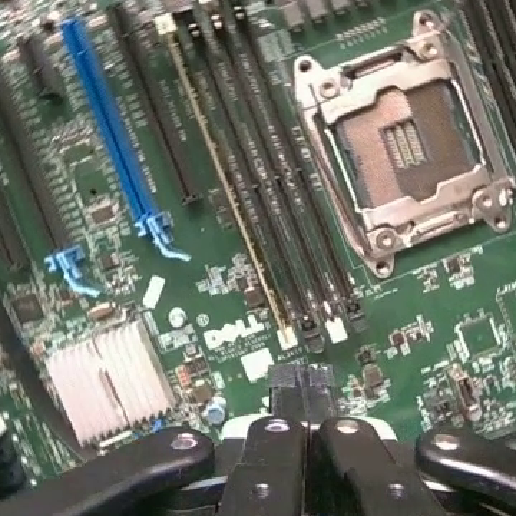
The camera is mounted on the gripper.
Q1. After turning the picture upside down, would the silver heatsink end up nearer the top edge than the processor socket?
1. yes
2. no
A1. 1. yes

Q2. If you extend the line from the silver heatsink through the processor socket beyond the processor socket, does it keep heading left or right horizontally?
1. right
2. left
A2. 1. right

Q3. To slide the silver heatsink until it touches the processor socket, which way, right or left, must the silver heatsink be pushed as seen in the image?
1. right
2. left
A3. 1. right

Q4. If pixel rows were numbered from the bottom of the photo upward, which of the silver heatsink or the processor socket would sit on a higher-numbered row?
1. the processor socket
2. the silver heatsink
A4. 1. the processor socket

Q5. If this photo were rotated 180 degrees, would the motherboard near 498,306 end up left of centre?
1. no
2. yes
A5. 2. yes

